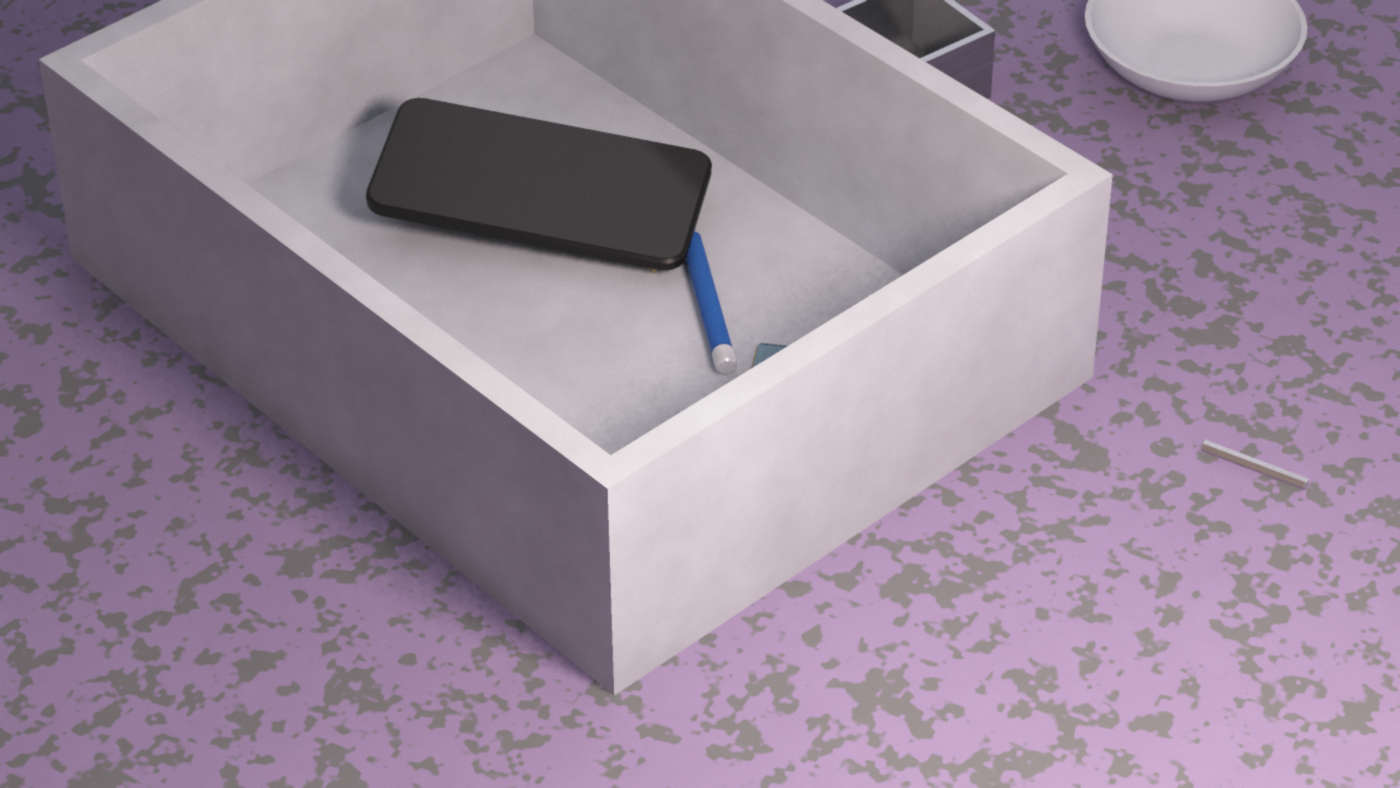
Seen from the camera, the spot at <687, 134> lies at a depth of 1.70 metres.
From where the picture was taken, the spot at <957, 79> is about 1.70 metres away.
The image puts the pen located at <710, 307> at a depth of 1.58 metres.
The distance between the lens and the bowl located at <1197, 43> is 1.76 metres.
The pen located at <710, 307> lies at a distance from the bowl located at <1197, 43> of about 0.34 metres.
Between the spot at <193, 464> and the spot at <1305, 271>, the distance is 0.54 metres.
